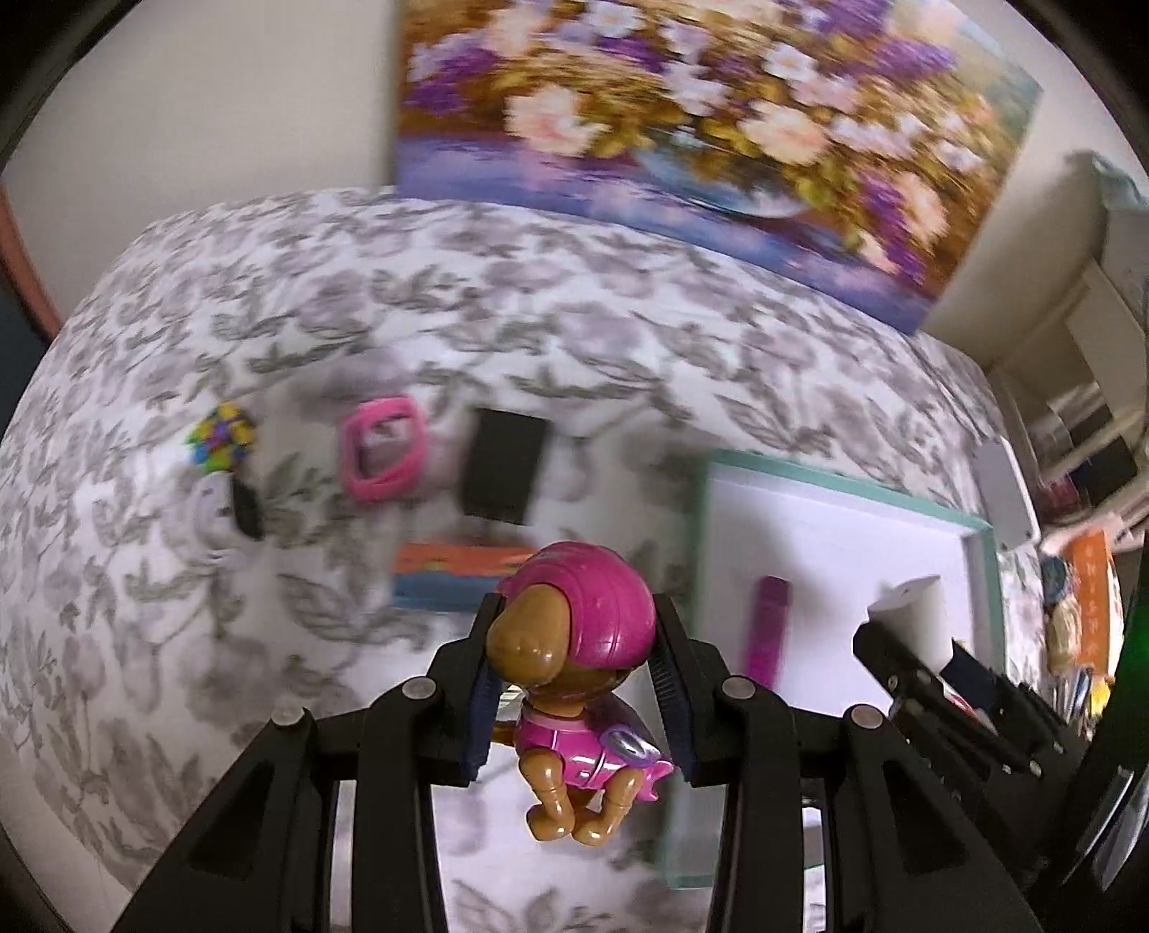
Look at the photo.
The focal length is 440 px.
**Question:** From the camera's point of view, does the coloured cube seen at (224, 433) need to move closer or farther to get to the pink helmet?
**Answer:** Closer

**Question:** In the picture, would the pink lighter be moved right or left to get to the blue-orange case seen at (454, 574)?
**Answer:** Left

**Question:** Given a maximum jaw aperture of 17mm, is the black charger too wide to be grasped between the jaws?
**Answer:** Yep

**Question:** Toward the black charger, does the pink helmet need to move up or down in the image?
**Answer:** Up

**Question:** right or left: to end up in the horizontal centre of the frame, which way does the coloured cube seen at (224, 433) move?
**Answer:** Right

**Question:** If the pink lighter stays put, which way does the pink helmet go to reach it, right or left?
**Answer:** Right

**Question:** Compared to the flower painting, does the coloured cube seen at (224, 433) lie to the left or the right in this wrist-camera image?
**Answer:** Left

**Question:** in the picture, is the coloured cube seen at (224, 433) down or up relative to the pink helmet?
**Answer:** Up

